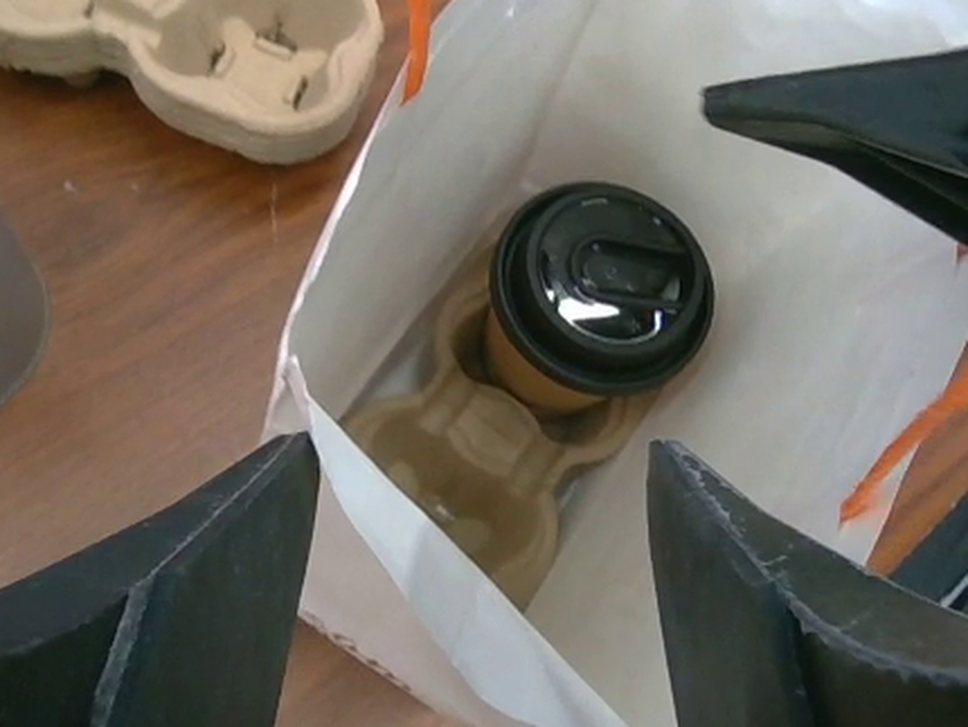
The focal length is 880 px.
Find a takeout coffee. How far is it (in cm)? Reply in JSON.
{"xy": [599, 284], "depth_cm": 33.3}
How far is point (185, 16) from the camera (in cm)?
40.9
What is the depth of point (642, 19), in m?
0.305
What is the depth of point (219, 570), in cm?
10.1
